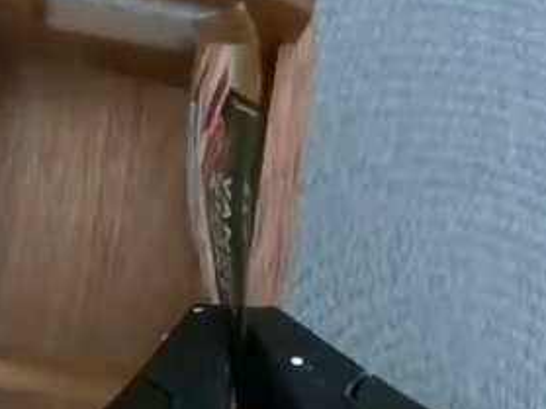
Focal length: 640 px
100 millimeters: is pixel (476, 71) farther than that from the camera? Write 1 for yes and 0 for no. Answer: 1
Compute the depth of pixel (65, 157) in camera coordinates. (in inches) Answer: 6.2 inches
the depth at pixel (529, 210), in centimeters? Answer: 19.5 centimeters
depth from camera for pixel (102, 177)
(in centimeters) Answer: 15.8 centimeters
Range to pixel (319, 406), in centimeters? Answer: 7.1 centimeters
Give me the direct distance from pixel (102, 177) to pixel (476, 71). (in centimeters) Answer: 11.3 centimeters
